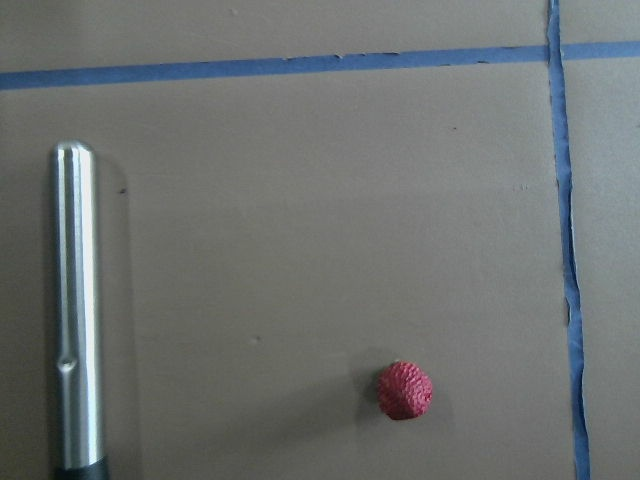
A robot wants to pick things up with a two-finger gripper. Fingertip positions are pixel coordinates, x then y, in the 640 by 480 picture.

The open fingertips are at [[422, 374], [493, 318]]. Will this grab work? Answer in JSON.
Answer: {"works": false, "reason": "finger_hits_object"}

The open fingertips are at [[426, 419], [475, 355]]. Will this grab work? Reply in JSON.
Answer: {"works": false, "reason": "slips"}

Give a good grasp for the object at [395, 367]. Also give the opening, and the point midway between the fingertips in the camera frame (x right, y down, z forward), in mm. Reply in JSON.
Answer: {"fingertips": [[362, 415], [433, 356]], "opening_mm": 54, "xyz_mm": [46, 84, 272]}

